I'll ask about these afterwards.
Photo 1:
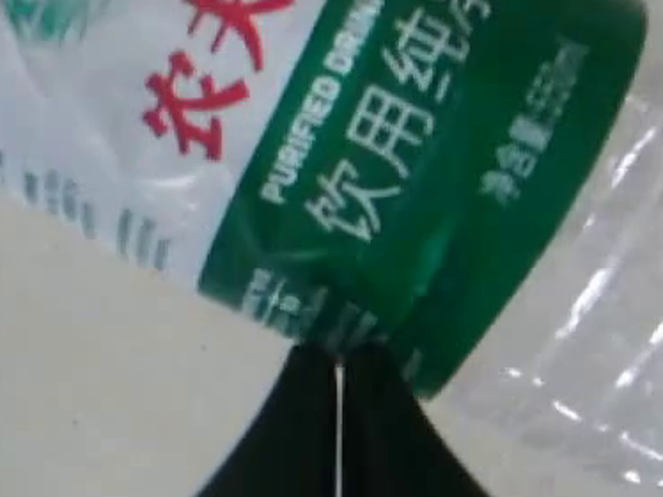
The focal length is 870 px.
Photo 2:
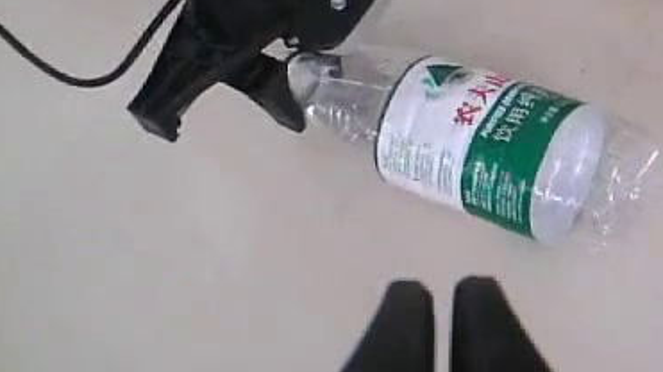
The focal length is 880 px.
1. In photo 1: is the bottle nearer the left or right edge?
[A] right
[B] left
B
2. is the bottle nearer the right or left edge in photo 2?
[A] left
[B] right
B
